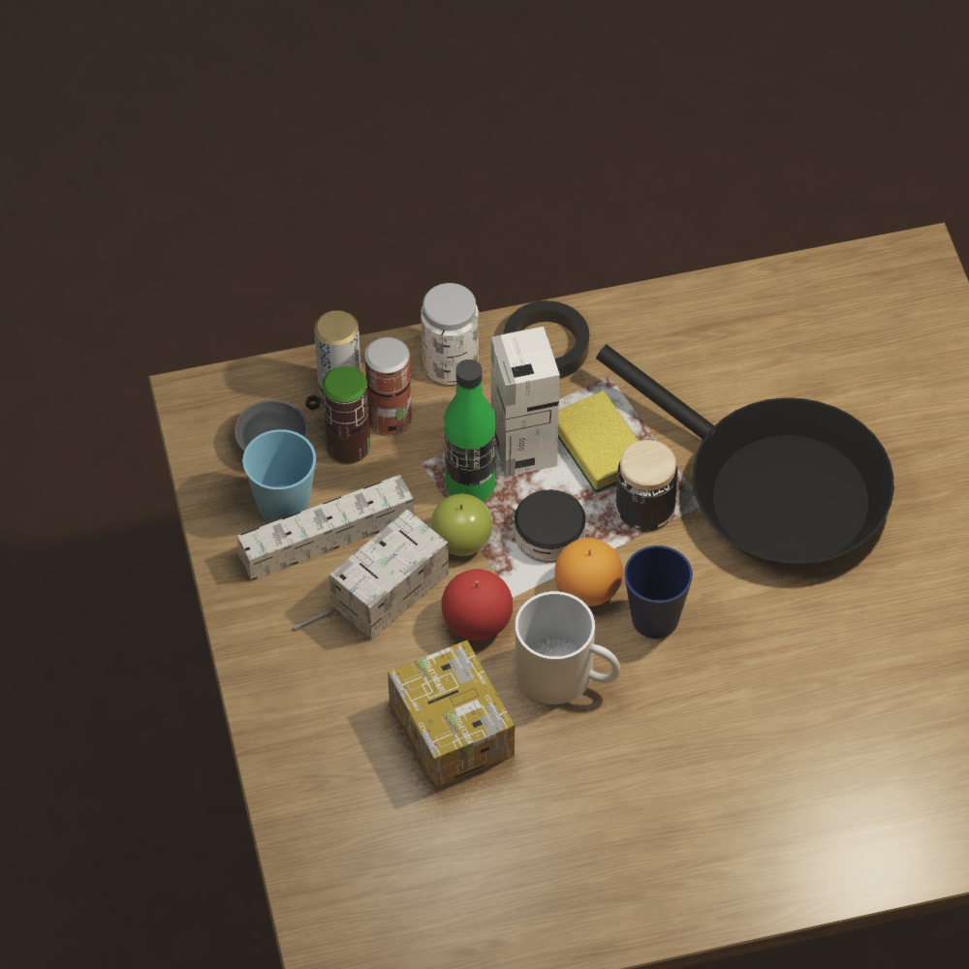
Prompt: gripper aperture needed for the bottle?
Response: about 0.2 ft

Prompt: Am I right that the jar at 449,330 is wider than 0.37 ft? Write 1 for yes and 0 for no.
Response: 0

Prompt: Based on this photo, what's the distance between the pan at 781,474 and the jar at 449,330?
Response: about 1.4 ft

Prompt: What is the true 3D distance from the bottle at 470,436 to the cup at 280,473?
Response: about 0.8 ft

